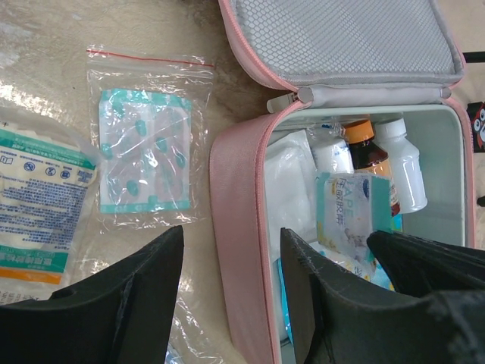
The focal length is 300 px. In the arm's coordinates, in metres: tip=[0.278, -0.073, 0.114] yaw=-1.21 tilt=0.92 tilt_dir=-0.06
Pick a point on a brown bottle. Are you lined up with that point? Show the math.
Brown bottle: at (369, 158)
Going straight down, the gripper lands at: (175, 212)
Error right in the image ≈ 0.175 m
Error up in the image ≈ 0.045 m
Image right, in the arm's axes = (cos(yaw), sin(yaw)) = (cos(-1.21), sin(-1.21)) = (0.353, -0.936)
Image up, in the arm's axes = (-sin(yaw), cos(yaw)) = (0.936, 0.353)
Move = error right × image right + error up × image up = 0.175 × (0.353, -0.936) + 0.045 × (0.936, 0.353) = (0.104, -0.148) m
Target = tip + move = (0.278, -0.073) + (0.104, -0.148) = (0.382, -0.221) m
Distance to move = √(0.104² + (-0.148)²) = 0.181 m
Lined up (within 0.02 m)? 0.181 ≥ 0.02, so no
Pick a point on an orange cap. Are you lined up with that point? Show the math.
Orange cap: at (359, 132)
Going straight down, the gripper lands at: (175, 212)
Error right in the image ≈ 0.167 m
Error up in the image ≈ 0.071 m
Image right, in the arm's axes = (cos(yaw), sin(yaw)) = (cos(-1.21), sin(-1.21)) = (0.353, -0.936)
Image up, in the arm's axes = (-sin(yaw), cos(yaw)) = (0.936, 0.353)
Move = error right × image right + error up × image up = 0.167 × (0.353, -0.936) + 0.071 × (0.936, 0.353) = (0.125, -0.131) m
Target = tip + move = (0.278, -0.073) + (0.125, -0.131) = (0.403, -0.204) m
Distance to move = √(0.125² + (-0.131)²) = 0.181 m
Lined up (within 0.02 m)? 0.181 ≥ 0.02, so no
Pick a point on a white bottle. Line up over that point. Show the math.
White bottle: at (391, 139)
Going straight down, the gripper lands at: (175, 212)
Error right in the image ≈ 0.217 m
Error up in the image ≈ 0.067 m
Image right, in the arm's axes = (cos(yaw), sin(yaw)) = (cos(-1.21), sin(-1.21)) = (0.353, -0.936)
Image up, in the arm's axes = (-sin(yaw), cos(yaw)) = (0.936, 0.353)
Move = error right × image right + error up × image up = 0.217 × (0.353, -0.936) + 0.067 × (0.936, 0.353) = (0.139, -0.179) m
Target = tip + move = (0.278, -0.073) + (0.139, -0.179) = (0.417, -0.252) m
Distance to move = √(0.139² + (-0.179)²) = 0.227 m
Already lined up (within 0.02 m)? 0.227 ≥ 0.02, so no
